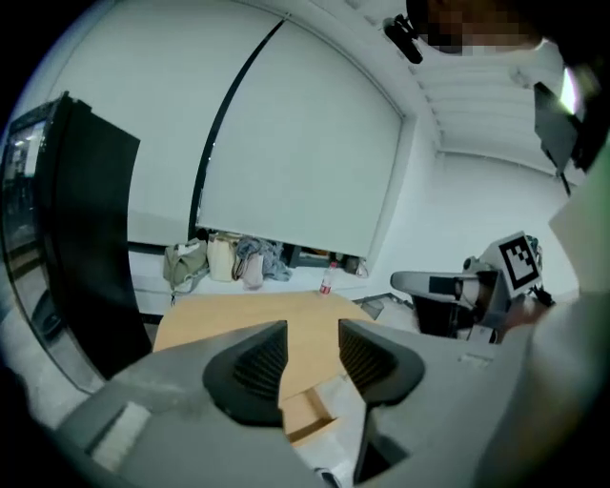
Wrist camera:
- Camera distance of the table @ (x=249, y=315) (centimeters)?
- 54.1 cm.
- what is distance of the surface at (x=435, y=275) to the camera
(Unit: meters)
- 0.138 m.
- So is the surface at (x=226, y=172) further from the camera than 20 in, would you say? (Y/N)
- Y.
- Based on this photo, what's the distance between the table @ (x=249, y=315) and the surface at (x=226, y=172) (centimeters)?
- 86.0 cm.
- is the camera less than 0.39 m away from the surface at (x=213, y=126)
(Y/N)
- N.
